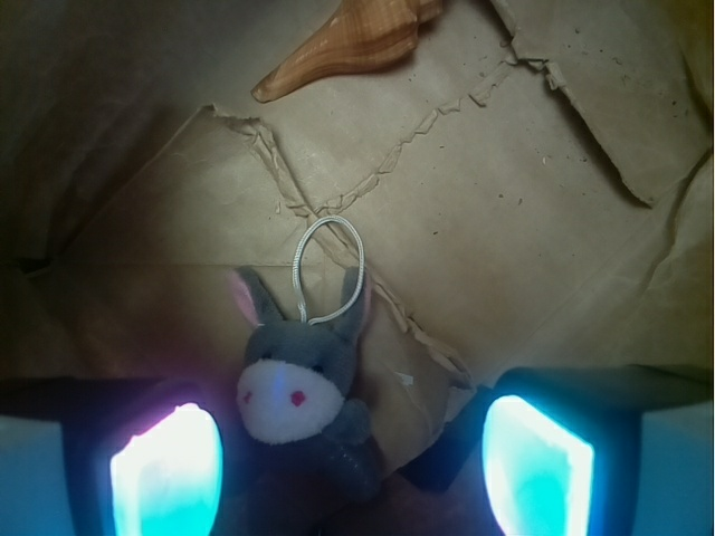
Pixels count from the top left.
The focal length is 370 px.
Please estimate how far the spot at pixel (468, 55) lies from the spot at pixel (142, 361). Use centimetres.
16.4

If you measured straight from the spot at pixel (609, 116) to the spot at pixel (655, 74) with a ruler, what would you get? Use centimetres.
3.0

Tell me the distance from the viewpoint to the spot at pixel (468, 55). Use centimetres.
13.1

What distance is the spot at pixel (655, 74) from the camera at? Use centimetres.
13.2

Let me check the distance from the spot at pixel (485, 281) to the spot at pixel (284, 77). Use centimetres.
10.3

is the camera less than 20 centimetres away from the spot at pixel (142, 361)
Yes

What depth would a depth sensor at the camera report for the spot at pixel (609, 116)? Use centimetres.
13.4

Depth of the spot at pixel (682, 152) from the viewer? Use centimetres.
13.3

